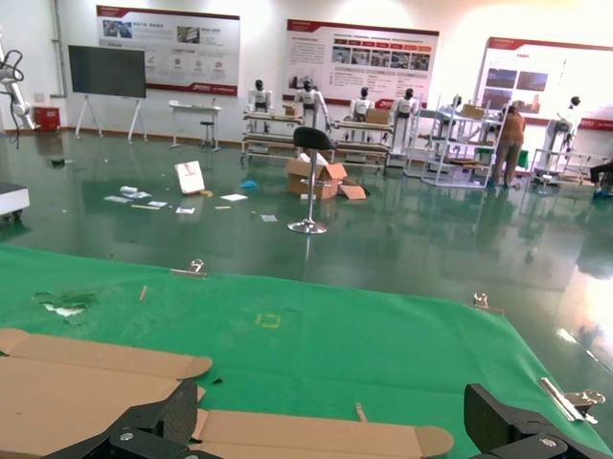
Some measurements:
Determine whether the surface at <341, 128> is located at a distance greater than 10 m from the camera.
a) No
b) Yes
a)
Guess how far the surface at <235, 329> is from the lens.
a) 0.60 m
b) 0.30 m
a)
Give the 3D distance separating the surface at <84, 245> and the surface at <341, 128>.
a) 4.28 m
b) 2.40 m
a)
